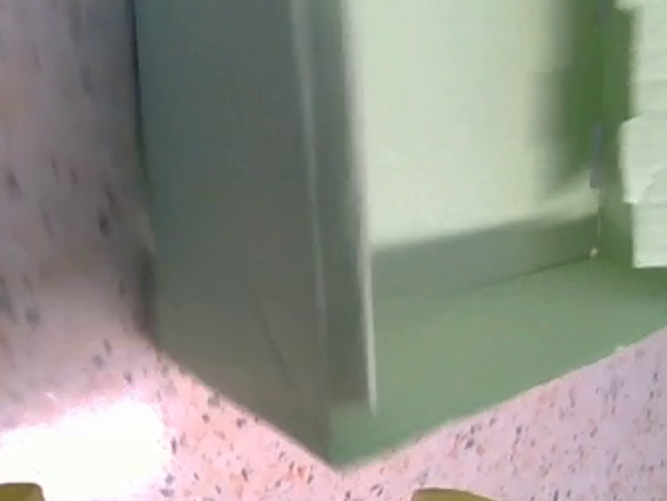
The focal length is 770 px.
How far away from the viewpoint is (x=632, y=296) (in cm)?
20.5

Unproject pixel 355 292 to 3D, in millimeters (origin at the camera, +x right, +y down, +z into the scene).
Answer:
(2, 5, 99)

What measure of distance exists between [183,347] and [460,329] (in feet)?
0.22

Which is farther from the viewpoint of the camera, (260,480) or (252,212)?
(260,480)

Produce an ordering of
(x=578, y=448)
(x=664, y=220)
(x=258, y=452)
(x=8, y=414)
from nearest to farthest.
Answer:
(x=8, y=414) → (x=258, y=452) → (x=664, y=220) → (x=578, y=448)

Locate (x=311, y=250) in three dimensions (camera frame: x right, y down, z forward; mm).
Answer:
(-3, 0, 98)

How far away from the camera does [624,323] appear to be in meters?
0.19

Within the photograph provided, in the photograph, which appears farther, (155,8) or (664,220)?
(664,220)

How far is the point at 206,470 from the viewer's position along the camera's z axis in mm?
144

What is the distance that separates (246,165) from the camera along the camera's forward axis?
10.4cm

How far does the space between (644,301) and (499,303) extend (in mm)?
39

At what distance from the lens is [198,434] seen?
141mm

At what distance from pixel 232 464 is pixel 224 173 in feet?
0.22

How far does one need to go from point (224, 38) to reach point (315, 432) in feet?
0.18

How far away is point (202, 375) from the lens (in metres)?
0.12

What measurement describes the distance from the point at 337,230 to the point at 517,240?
12.1cm

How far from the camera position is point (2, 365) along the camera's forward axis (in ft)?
0.37

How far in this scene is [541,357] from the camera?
0.16 meters

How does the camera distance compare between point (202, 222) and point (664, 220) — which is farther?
point (664, 220)

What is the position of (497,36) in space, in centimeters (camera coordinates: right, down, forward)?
(3.9, -5.1, 19.2)

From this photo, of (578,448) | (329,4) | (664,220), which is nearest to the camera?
(329,4)

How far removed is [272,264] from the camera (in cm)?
10.4

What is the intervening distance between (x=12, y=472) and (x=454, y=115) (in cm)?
12.2
